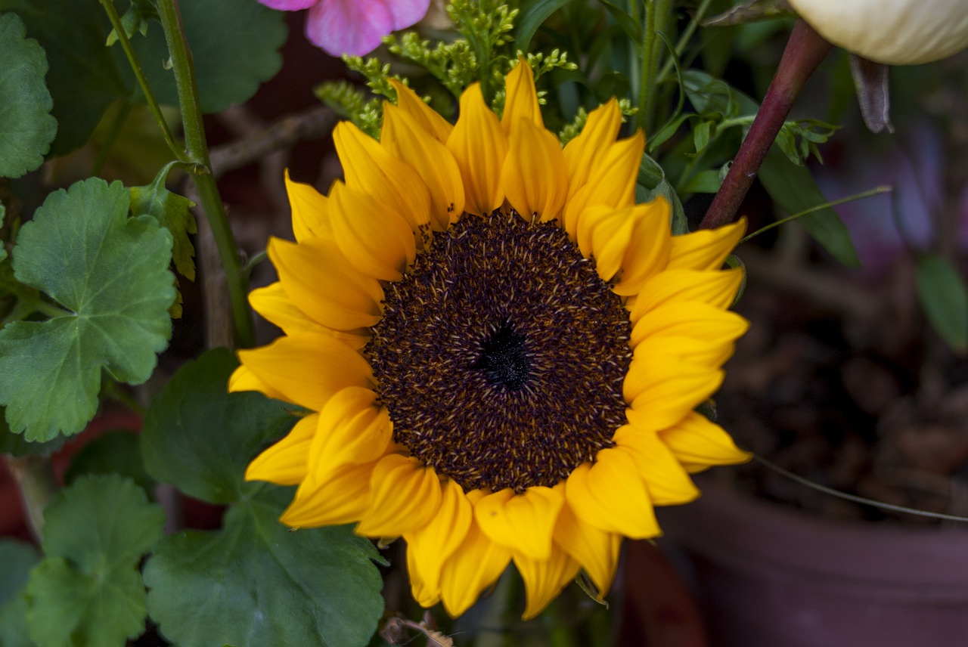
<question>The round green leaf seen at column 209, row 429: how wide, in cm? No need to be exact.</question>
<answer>4 centimeters</answer>
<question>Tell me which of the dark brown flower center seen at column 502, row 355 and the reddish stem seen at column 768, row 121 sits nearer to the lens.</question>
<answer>the reddish stem</answer>
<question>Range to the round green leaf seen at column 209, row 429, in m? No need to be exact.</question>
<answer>0.40 meters</answer>
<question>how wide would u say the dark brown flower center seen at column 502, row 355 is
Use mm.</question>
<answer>68 millimeters</answer>
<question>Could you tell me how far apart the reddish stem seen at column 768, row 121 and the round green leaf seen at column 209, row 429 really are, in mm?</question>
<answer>184 millimeters</answer>
